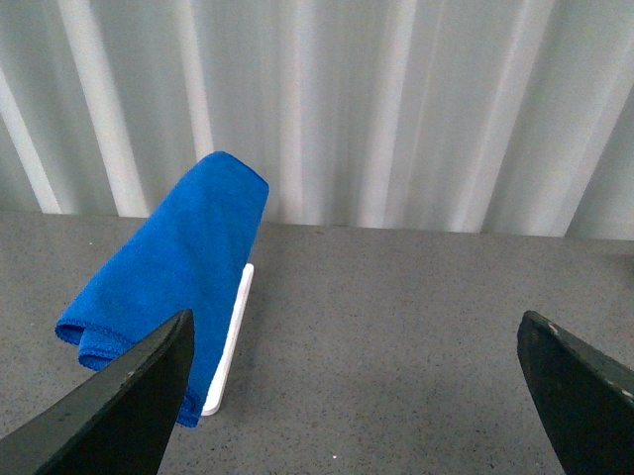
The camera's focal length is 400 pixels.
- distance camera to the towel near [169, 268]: 33 centimeters
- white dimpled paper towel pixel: no white dimpled paper towel visible
